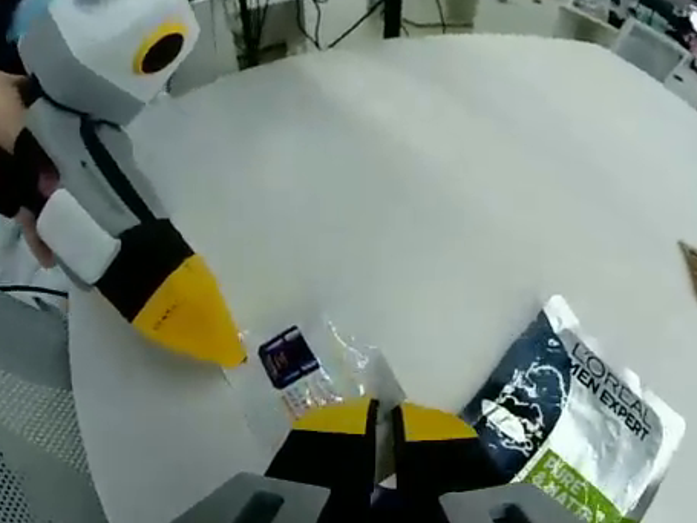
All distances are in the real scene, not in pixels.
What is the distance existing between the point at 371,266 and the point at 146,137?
0.905 feet

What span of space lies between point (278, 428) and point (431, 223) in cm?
13.3

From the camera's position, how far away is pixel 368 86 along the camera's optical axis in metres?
0.288

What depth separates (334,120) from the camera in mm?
249

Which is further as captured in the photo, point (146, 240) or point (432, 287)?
point (432, 287)

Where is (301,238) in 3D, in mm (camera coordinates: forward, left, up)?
(177, 26, 13)

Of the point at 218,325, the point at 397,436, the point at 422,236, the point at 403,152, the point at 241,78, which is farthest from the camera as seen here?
the point at 241,78

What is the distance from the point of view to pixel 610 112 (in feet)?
0.924

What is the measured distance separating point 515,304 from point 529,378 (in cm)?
4.0

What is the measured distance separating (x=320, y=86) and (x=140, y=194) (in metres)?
0.227

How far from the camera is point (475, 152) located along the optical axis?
0.218 metres

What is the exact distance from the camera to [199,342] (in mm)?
109

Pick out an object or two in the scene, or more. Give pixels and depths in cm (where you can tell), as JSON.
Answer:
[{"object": "round white table", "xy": [490, 161], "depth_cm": 21.1}, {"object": "small clear sachet", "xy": [313, 362]}, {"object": "dark skincare pouch", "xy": [573, 414], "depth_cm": 10.5}]

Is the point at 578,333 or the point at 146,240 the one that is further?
the point at 578,333

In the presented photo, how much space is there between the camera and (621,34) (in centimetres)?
77.7

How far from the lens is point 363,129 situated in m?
0.238

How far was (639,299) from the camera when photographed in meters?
0.138

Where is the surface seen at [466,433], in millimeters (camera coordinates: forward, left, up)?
(79, -32, -50)
